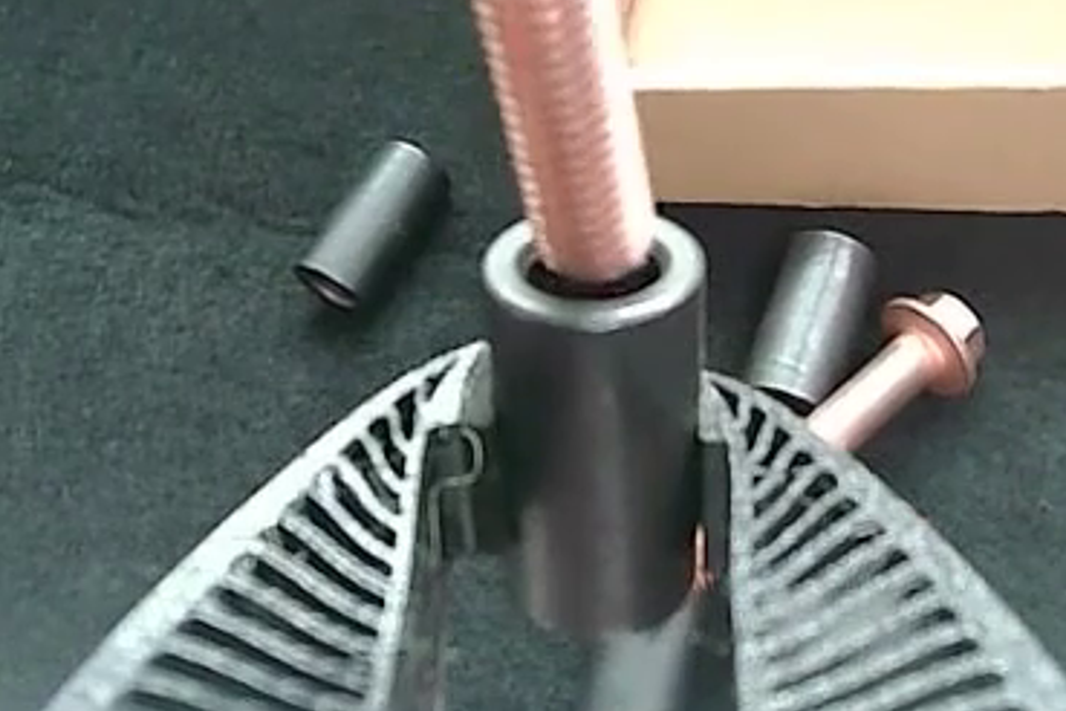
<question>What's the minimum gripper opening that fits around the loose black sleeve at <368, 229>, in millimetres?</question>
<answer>Around 21 millimetres across.</answer>
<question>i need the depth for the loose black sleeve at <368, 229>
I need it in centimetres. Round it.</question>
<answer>29 centimetres from the camera.</answer>
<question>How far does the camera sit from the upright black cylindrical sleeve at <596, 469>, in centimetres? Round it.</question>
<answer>It's about 12 centimetres away.</answer>
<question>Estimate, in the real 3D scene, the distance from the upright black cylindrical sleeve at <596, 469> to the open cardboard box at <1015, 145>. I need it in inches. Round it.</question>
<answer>Roughly 7 inches.</answer>
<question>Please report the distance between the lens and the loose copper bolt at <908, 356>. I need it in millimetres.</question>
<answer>248 millimetres.</answer>
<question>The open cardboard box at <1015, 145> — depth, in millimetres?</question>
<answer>Maybe 258 millimetres.</answer>
